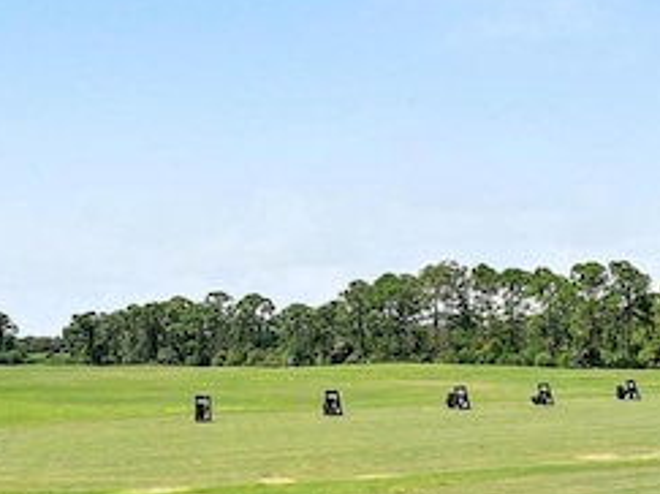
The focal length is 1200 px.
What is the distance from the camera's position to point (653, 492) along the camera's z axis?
797 inches

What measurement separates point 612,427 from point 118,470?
17784 mm

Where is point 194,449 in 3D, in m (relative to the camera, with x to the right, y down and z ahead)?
(-3.93, 5.89, 35.09)

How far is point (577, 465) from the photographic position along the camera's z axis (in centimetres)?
2698

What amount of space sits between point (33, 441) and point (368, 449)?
12252mm

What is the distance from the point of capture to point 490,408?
57084mm

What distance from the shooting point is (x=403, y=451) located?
106 feet

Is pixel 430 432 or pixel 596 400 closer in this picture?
pixel 430 432

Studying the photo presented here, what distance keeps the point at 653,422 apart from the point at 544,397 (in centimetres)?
1926

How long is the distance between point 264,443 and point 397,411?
66.0 feet

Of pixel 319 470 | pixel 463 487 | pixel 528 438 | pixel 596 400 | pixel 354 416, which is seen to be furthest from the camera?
pixel 596 400

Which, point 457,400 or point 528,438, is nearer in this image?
point 528,438

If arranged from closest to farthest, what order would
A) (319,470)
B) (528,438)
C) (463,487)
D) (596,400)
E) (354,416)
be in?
(463,487) → (319,470) → (528,438) → (354,416) → (596,400)

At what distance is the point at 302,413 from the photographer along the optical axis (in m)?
55.2

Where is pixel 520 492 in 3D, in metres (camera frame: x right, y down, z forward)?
(3.39, 4.38, 21.27)

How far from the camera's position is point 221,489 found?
974 inches

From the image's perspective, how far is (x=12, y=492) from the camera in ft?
83.5

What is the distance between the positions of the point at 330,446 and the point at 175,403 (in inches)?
1367

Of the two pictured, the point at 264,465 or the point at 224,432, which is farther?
the point at 224,432

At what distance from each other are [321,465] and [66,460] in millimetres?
7670

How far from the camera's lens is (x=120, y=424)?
47376 millimetres

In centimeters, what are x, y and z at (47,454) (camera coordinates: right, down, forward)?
(-798, 590, 3440)

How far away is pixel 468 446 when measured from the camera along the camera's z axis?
3325 centimetres
